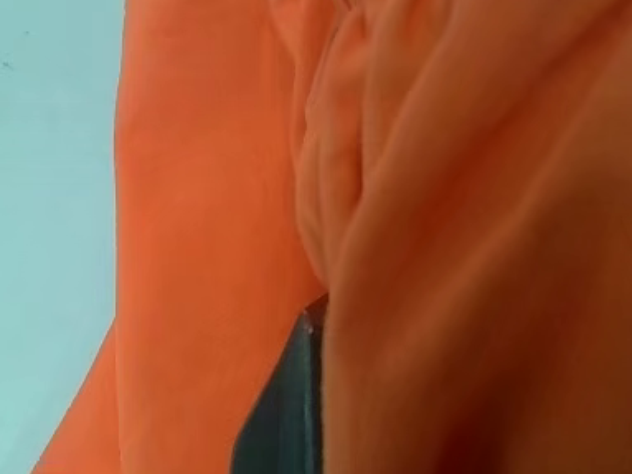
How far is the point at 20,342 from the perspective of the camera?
0.209 m

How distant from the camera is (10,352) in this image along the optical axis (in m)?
0.208

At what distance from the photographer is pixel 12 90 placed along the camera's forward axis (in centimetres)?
25.5

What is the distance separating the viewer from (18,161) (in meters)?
0.242

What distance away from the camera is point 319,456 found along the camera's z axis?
66 millimetres

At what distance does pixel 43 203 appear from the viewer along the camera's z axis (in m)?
0.232
